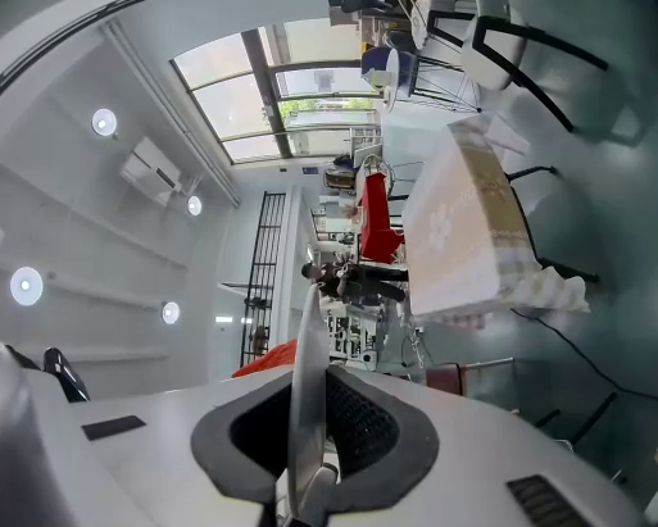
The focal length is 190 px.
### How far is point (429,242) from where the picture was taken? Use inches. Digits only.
31.3

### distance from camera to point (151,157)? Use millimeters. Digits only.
3147

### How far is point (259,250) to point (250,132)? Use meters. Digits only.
3.392

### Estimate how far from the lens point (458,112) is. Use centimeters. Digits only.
134.1

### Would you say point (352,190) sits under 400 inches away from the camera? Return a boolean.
true

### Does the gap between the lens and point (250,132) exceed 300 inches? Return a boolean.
false

